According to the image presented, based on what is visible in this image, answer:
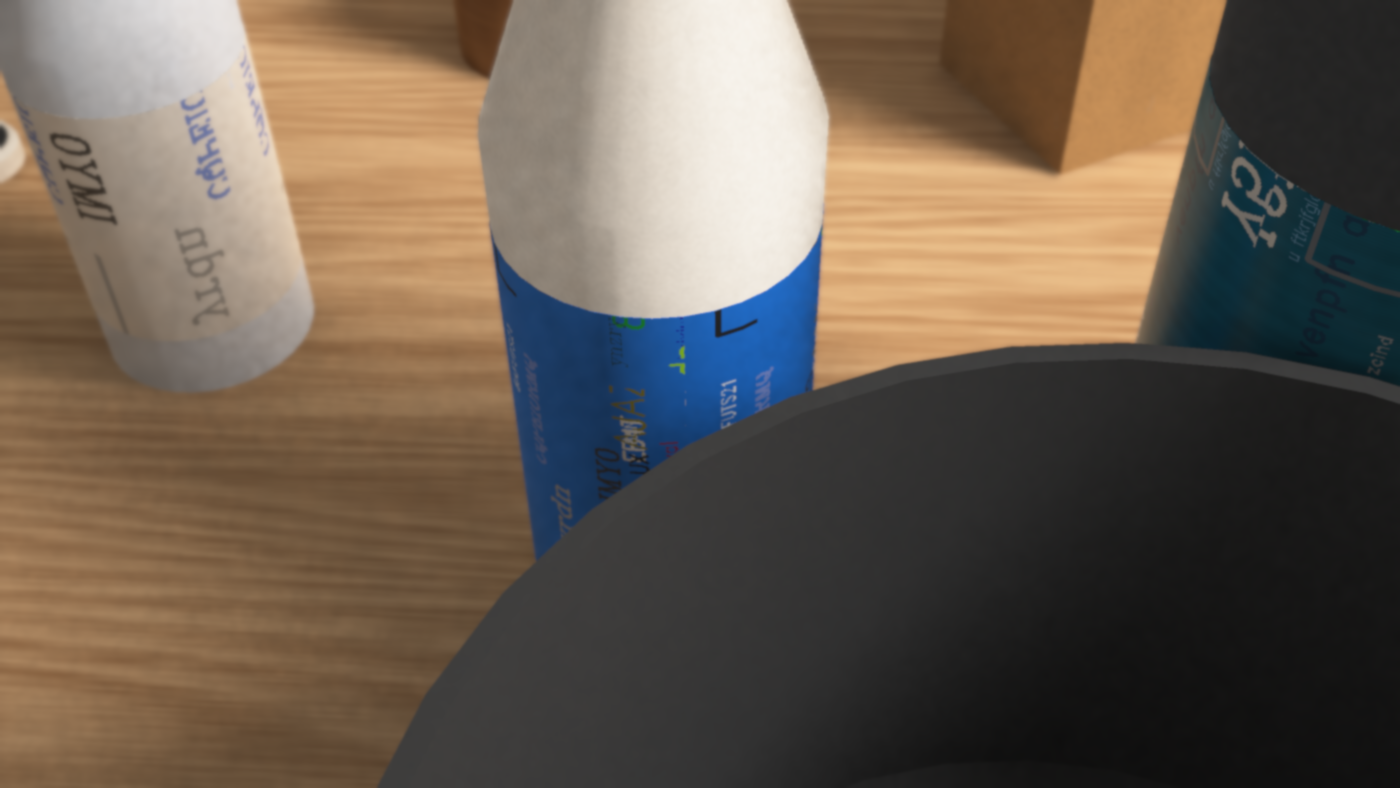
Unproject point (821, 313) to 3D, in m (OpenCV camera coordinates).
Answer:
(0.027, -0.018, 0.340)

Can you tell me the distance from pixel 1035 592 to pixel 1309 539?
3.9cm

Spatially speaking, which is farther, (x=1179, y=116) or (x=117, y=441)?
(x=1179, y=116)

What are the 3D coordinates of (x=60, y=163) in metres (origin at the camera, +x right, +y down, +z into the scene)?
(-0.118, -0.043, 0.284)

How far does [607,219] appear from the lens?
19.4 centimetres

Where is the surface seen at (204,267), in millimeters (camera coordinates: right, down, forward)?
(-98, -25, 303)

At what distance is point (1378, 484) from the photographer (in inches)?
7.73

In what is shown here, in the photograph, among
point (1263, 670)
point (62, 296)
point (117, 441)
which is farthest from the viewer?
point (62, 296)

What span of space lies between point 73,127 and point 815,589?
0.531ft

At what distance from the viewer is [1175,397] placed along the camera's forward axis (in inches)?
7.74

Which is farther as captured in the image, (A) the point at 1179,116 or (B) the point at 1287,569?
(A) the point at 1179,116

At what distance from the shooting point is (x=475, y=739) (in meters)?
0.167

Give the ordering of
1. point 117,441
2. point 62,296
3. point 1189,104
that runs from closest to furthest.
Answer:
point 117,441 < point 62,296 < point 1189,104

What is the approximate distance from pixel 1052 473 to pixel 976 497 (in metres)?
0.011

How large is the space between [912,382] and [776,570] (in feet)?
0.108

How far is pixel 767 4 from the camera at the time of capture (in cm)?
19.1

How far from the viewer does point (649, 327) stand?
0.675ft

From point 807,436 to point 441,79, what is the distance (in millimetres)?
245

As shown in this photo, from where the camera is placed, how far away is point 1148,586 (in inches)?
8.75

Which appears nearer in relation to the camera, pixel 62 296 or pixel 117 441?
pixel 117 441

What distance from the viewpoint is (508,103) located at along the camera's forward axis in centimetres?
19.7

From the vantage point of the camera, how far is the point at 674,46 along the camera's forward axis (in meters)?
0.184

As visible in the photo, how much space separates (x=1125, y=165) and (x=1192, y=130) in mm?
170
